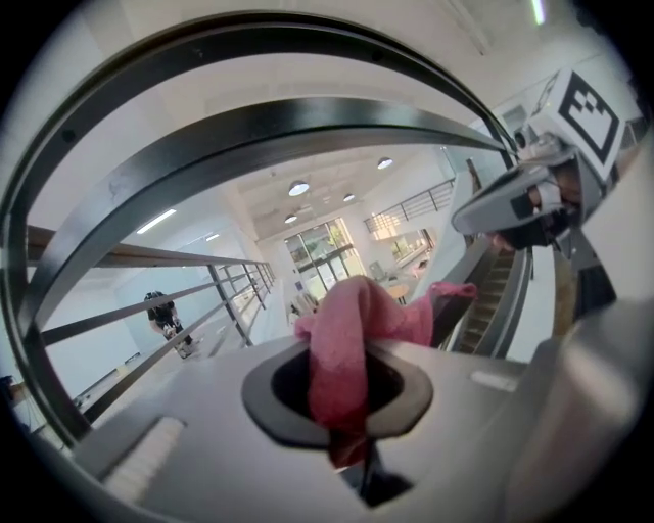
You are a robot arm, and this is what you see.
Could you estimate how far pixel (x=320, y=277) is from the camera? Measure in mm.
About 7598 mm from the camera.
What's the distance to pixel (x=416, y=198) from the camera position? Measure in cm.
The camera is 501.3 cm from pixel (x=416, y=198).
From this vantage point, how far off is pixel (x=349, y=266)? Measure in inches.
I'd say 312.8 in.
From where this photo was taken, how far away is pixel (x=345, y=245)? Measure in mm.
It's about 7934 mm away.
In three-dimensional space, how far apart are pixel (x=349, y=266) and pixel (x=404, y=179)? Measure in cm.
I'd say 476.5 cm.
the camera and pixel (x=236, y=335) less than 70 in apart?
yep
